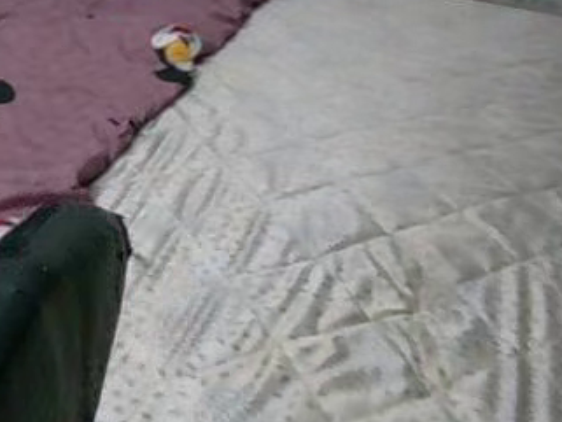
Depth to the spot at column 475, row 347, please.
62.3 cm
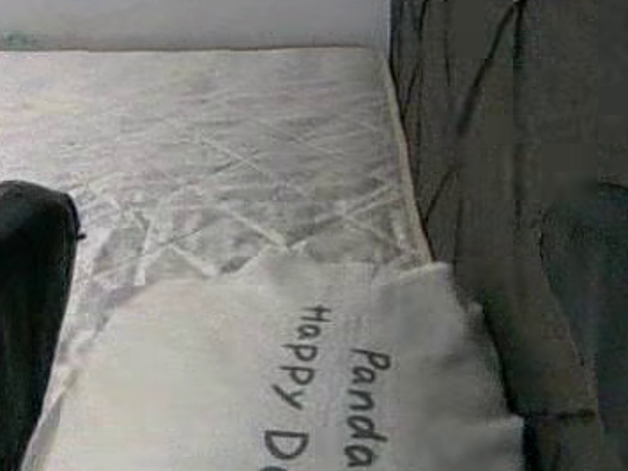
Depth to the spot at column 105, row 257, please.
78.9 cm
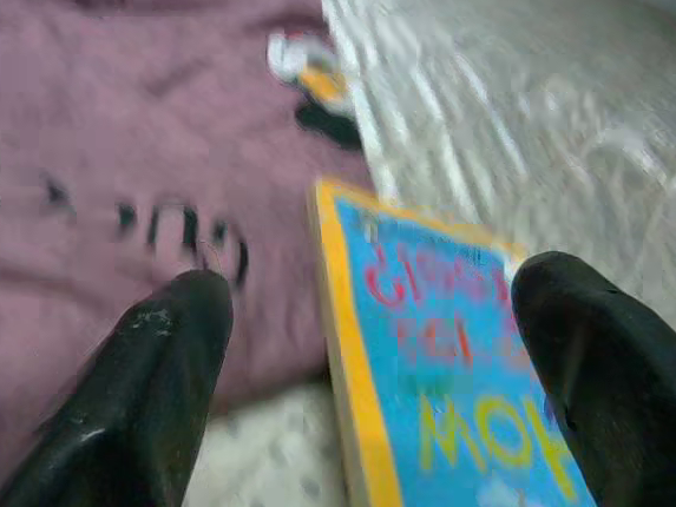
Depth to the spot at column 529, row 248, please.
34.4 cm
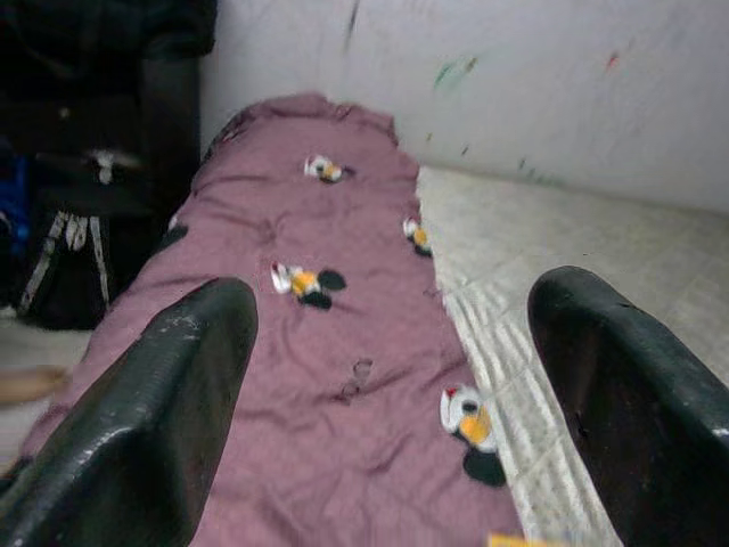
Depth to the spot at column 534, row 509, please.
49.6 cm
